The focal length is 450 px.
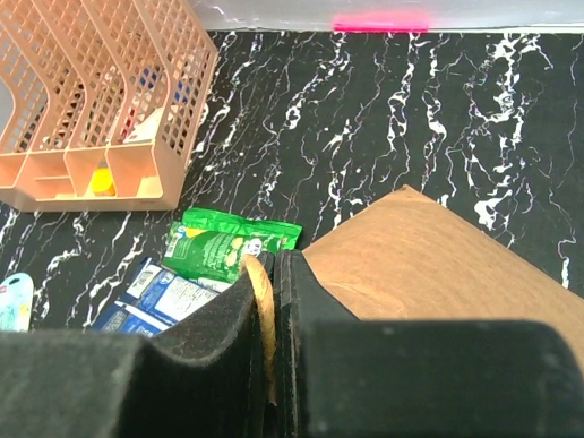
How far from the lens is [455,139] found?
58.1 cm

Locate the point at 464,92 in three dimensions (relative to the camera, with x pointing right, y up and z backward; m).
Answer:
(0.240, 0.176, -0.607)

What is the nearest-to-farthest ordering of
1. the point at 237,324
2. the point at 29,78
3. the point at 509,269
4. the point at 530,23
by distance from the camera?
the point at 237,324
the point at 509,269
the point at 530,23
the point at 29,78

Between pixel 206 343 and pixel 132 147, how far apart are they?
616mm

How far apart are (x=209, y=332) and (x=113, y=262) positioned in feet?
2.12

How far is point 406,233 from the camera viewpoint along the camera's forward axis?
19.06 inches

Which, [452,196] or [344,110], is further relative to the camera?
[344,110]

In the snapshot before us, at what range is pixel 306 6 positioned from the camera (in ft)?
2.42

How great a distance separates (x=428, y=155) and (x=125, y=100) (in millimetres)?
475

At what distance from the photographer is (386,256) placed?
1.607 ft

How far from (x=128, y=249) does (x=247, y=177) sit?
21.1 cm

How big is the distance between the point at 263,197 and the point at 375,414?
610 mm

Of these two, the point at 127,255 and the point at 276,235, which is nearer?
the point at 276,235

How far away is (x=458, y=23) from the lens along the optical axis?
65.4 cm

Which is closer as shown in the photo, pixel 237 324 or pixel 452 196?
pixel 237 324

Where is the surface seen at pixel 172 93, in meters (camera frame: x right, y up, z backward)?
(-0.181, 0.191, -0.673)

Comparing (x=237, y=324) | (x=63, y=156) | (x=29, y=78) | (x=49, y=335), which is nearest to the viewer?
(x=49, y=335)

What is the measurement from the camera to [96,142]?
0.77 meters

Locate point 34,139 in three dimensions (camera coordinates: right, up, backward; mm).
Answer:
(-424, 131, -732)

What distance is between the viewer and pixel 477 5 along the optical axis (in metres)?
0.63

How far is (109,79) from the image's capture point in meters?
0.79

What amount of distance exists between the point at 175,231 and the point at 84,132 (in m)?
0.29

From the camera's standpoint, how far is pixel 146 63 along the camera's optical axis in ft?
2.43
